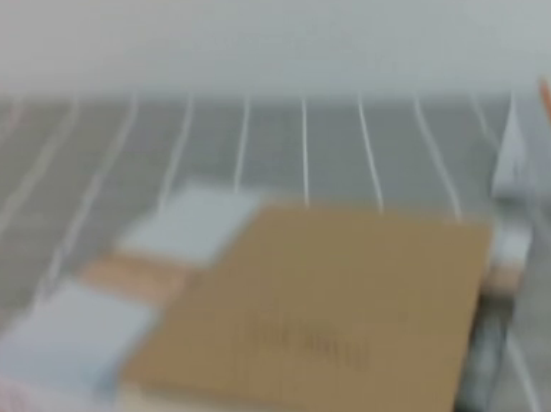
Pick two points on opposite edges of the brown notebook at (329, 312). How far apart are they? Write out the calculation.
Real size ≈ 14.2 cm
Edge pixels: (195, 284), (466, 341)
Apparent size = √((466 - 195)² + (341 - 284)²) = 277 px
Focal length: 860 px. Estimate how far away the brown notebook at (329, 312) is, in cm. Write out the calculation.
Distance = focal length × real size / apparent size = 860 × 14.2 / 277 = 44.1 cm
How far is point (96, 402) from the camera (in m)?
0.385
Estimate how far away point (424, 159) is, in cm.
63.8
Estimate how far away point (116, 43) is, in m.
0.762
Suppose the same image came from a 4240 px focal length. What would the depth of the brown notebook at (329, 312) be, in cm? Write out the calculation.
Distance = focal length × real size / apparent size = 4240 × 14.2 / 277 = 217.4 cm
